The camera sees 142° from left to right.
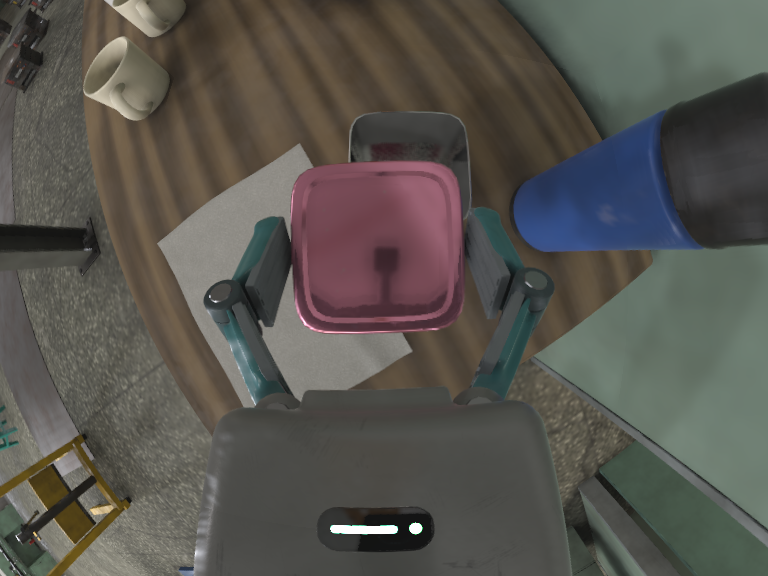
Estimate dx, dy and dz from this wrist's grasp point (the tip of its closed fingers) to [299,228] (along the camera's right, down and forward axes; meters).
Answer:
(-0.034, -0.005, -0.004)

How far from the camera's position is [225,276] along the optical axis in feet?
0.969

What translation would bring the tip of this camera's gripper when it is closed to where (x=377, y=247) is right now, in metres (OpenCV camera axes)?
(0.000, 0.004, -0.003)

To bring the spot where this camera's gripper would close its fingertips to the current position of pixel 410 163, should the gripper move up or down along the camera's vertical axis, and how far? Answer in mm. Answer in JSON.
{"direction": "up", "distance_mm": 33}

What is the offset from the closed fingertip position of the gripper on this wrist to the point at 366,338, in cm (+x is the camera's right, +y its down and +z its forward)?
(-1.4, 7.0, 16.4)

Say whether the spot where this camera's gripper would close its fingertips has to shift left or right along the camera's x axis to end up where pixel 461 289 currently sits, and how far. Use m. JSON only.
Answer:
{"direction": "right", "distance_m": 0.037}

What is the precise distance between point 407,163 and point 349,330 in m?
0.078

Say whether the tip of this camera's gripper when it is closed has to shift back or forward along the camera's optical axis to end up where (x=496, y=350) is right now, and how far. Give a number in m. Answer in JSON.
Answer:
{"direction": "back", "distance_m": 0.055}

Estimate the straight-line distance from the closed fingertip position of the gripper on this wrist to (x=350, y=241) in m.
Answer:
0.012

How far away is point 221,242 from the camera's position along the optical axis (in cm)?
29.2

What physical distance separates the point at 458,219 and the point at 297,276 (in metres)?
0.075

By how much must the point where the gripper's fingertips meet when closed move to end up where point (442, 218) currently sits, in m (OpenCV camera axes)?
(0.028, -0.009, -0.004)

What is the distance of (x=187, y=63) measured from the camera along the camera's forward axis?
271 mm

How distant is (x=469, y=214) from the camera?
5.08 inches

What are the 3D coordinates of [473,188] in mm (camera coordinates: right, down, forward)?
(88, -98, 286)

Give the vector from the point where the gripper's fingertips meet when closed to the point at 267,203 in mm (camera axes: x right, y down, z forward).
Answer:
(-114, -63, 154)

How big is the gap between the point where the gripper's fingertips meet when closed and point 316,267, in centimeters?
2.9

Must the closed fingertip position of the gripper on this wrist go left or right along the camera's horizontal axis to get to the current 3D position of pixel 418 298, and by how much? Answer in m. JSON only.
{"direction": "right", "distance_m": 0.018}

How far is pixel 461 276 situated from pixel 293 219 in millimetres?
78

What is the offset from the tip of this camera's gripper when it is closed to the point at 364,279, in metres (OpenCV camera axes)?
(-0.005, 0.018, -0.001)
